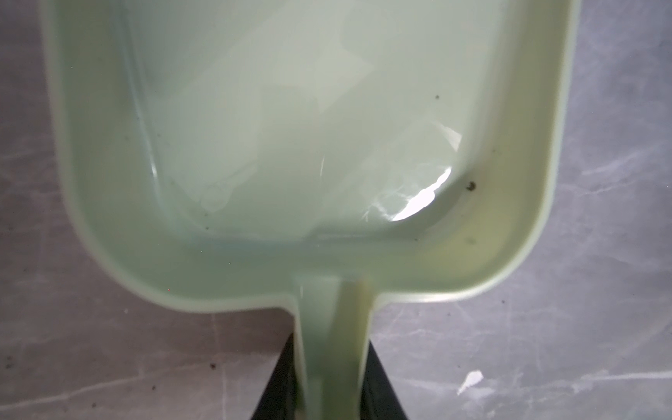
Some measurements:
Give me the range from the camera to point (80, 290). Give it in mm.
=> 83 mm
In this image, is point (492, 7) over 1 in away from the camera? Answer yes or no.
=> yes
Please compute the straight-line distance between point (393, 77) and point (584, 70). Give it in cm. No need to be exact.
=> 7 cm
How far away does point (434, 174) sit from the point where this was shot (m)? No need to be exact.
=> 0.09 m
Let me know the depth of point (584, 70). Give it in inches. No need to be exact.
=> 4 in
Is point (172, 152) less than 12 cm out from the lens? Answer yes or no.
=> yes
